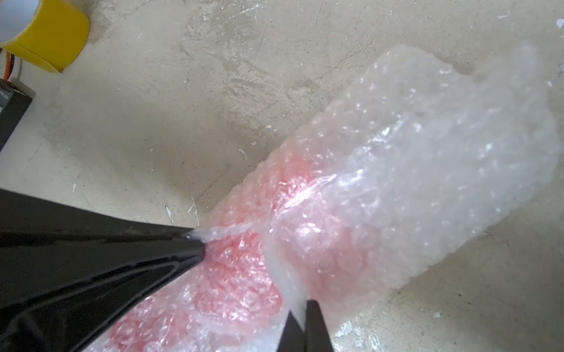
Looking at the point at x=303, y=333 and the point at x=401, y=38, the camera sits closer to the point at x=303, y=333.
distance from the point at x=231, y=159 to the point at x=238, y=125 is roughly 3.2 centimetres
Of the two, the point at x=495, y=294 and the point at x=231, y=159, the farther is the point at x=231, y=159.
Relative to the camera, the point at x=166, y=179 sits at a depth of 25.3 centimetres.
